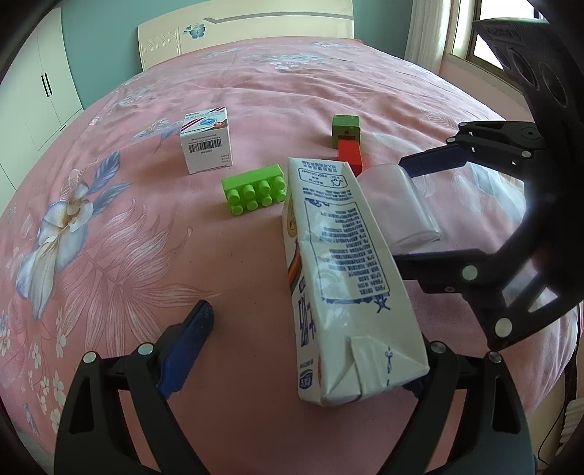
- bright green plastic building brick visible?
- yes
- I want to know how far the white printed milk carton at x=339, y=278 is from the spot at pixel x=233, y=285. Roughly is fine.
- about 3 inches
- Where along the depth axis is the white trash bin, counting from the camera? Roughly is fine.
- white trash bin not found
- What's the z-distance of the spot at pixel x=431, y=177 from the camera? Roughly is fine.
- about 7 inches
